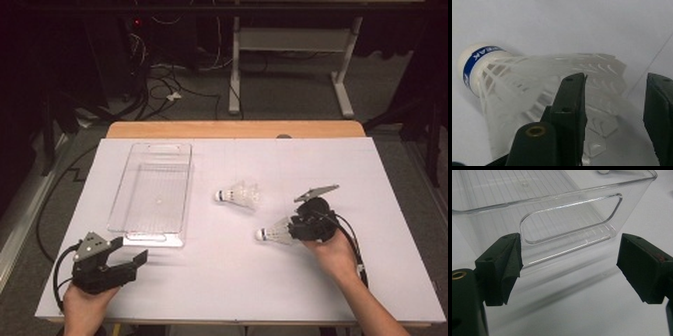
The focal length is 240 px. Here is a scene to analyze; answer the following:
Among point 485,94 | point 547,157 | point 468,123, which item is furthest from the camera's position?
point 468,123

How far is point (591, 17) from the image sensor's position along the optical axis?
14.0 cm

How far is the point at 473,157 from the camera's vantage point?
12.5cm

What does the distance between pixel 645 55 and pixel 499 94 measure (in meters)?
0.08

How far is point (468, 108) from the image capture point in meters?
0.14

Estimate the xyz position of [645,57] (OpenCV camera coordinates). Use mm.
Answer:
(45, -14, 125)

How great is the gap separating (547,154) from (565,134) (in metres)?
0.01

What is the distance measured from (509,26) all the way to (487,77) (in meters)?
0.05

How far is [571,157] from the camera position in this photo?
72mm

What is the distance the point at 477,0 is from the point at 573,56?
79mm

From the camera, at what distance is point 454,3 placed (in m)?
0.16

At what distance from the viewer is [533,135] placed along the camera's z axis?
7.1 cm

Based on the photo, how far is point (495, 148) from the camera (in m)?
0.10

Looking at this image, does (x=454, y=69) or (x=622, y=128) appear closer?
(x=622, y=128)

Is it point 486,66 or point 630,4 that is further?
point 630,4

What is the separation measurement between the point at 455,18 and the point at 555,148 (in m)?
0.13

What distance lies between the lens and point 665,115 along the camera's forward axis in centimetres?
7.4

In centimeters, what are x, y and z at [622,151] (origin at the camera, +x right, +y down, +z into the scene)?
(2.9, 3.3, 11.3)

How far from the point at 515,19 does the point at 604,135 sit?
88 mm

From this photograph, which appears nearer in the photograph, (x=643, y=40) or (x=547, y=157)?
(x=547, y=157)

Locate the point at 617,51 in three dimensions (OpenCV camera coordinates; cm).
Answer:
(3.0, -1.8, 12.9)

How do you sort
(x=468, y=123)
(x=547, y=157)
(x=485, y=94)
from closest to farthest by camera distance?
1. (x=547, y=157)
2. (x=485, y=94)
3. (x=468, y=123)

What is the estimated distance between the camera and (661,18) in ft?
0.43
